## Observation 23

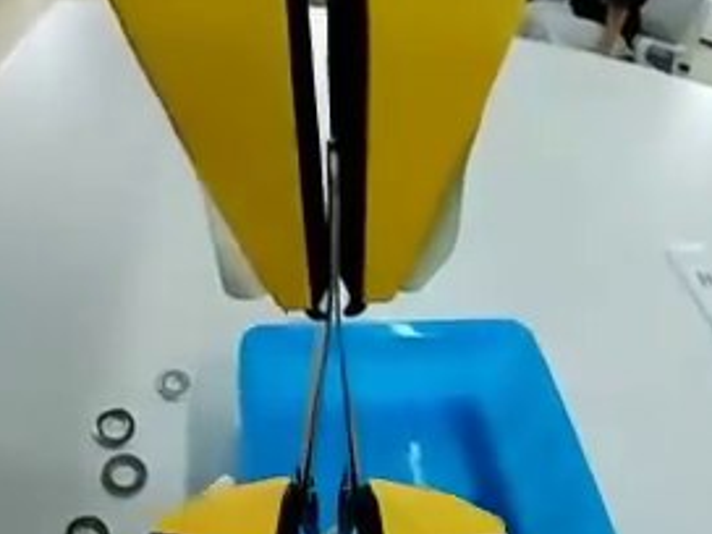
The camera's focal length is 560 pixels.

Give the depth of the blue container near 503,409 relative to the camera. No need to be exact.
24 cm
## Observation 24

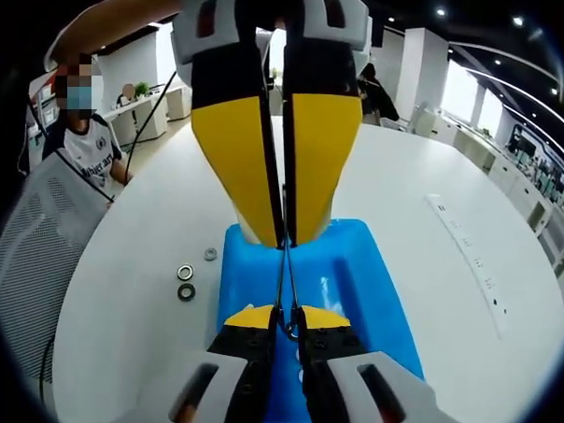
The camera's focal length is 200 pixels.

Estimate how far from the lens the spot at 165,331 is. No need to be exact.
13 cm
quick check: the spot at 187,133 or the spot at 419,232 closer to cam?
the spot at 419,232
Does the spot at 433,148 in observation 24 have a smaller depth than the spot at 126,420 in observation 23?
no
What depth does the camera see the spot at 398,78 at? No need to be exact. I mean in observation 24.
289 cm
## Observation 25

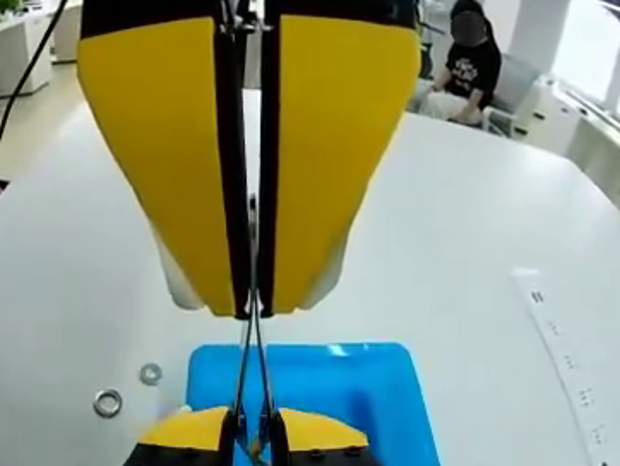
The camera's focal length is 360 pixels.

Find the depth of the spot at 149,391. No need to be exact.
19 cm
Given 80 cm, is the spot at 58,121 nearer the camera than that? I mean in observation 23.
yes
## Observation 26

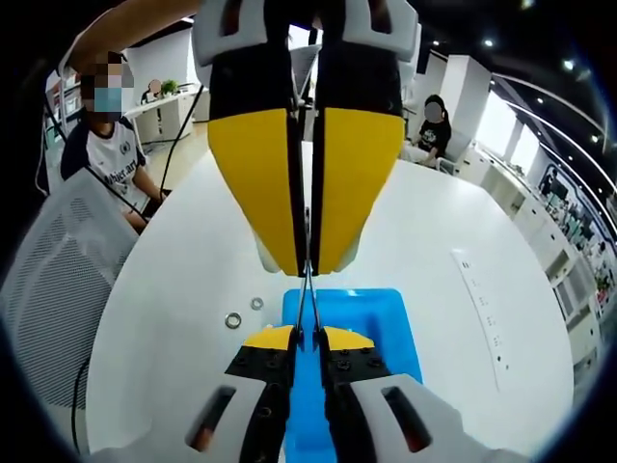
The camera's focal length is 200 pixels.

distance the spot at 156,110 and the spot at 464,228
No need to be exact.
403 cm
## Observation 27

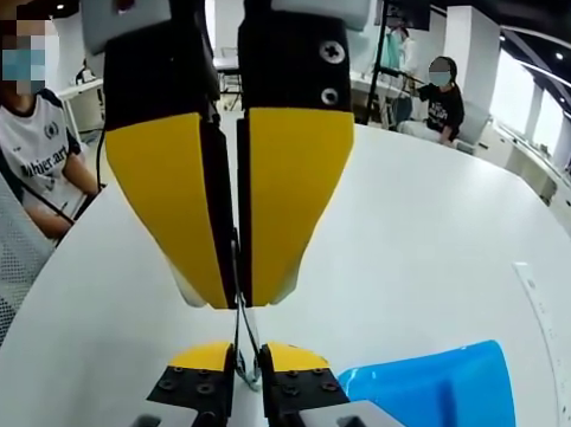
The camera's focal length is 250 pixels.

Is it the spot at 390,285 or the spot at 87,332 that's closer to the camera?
the spot at 87,332
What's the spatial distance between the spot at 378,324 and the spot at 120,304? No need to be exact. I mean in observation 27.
20 cm
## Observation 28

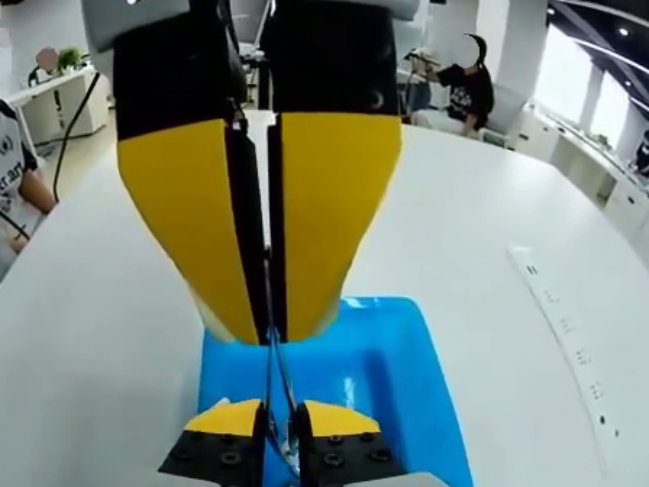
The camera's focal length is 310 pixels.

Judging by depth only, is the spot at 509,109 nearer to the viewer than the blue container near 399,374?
no
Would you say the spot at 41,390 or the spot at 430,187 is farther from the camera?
the spot at 430,187
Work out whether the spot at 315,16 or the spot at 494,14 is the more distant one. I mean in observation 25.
the spot at 494,14
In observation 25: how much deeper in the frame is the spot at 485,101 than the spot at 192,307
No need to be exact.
176 cm
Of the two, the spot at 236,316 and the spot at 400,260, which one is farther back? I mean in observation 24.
the spot at 400,260
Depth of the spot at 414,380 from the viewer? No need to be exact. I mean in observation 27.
11 cm
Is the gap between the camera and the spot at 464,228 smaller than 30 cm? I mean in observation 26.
no
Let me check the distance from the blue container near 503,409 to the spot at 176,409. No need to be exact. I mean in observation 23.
14 cm
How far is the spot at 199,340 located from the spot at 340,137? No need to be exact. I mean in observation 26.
23 cm
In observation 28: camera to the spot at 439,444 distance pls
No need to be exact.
12 cm
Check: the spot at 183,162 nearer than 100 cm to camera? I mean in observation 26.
no
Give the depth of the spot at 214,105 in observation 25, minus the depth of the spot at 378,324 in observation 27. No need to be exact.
-12 cm
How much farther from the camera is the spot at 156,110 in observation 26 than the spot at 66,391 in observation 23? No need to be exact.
196 cm
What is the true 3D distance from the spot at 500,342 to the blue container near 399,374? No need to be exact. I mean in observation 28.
12 cm
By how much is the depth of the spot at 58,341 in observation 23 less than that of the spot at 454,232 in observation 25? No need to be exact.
15 cm
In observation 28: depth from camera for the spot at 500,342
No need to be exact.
23 cm
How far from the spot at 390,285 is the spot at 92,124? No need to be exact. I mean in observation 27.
396 cm
